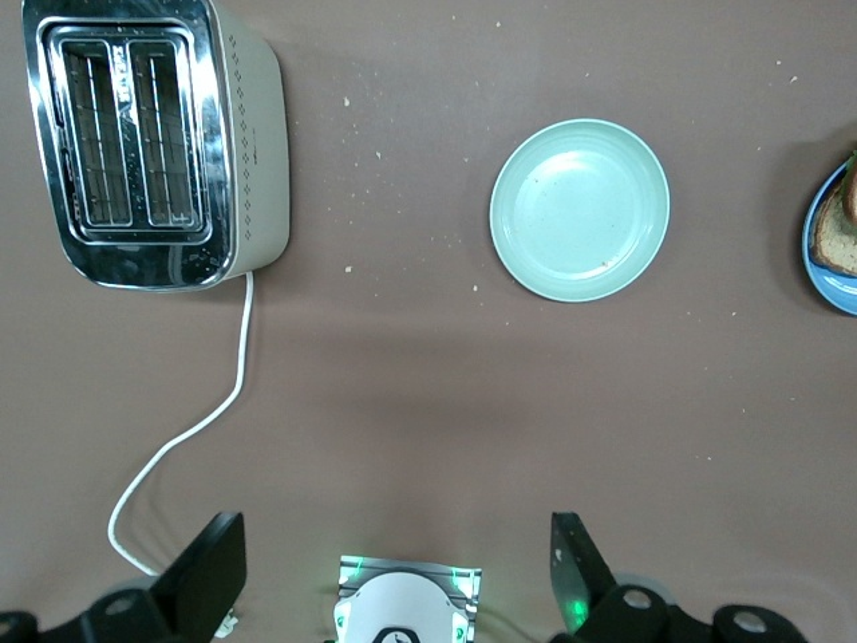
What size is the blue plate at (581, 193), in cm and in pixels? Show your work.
Real size: about 19.7 cm
Edges: (579, 119), (579, 300)
Apparent size = 300 - 119 = 181 px
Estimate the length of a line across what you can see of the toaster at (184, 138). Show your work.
Real size: about 21.8 cm
Edges: (40, 150), (286, 131)
Apparent size = sqrt((286 - 40)^2 + (150 - 131)^2) = 247 px
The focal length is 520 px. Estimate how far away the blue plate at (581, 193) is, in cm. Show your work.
Depth = focal length * real size / apparent size = 520 * 19.7 / 181 = 56.6 cm
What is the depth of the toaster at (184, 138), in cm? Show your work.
Depth = focal length * real size / apparent size = 520 * 21.8 / 247 = 45.9 cm
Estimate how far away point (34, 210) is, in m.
0.60
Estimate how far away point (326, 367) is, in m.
0.64
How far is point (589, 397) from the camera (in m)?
0.65
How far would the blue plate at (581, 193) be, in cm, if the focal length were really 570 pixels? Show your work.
Depth = focal length * real size / apparent size = 570 * 19.7 / 181 = 62.0 cm
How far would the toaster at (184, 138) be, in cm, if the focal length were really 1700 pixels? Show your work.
Depth = focal length * real size / apparent size = 1700 * 21.8 / 247 = 150.0 cm
